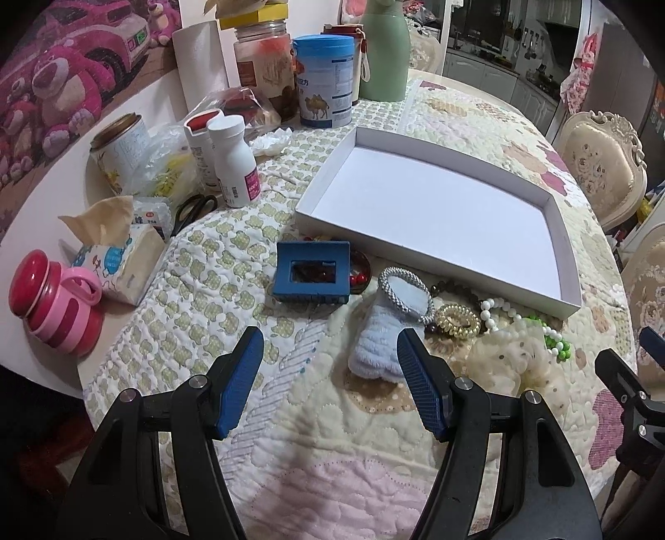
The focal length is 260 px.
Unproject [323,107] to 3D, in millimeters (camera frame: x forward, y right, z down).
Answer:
(375, -10, -283)

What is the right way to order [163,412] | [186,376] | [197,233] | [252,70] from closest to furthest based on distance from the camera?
[163,412] < [186,376] < [197,233] < [252,70]

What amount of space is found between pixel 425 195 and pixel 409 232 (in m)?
0.075

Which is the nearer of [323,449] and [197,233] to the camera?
[323,449]

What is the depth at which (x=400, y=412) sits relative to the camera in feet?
0.581

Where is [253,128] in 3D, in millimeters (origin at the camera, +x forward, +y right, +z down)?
(352, -121, -231)

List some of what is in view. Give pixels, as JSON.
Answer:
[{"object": "pale blue cloth band", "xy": [376, 345]}]

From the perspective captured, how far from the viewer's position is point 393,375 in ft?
0.552

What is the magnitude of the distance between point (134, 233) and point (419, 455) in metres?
0.356

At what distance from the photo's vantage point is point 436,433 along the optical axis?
0.063m

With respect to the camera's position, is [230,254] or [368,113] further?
[368,113]

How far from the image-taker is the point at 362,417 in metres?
0.177

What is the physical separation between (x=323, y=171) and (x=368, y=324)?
19.4cm

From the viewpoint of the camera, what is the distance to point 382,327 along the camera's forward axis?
7.06 inches

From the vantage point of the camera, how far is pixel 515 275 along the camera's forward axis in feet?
0.784

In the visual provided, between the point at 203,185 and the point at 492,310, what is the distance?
0.383 meters

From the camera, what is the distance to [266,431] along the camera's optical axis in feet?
0.559

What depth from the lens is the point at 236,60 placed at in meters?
0.321
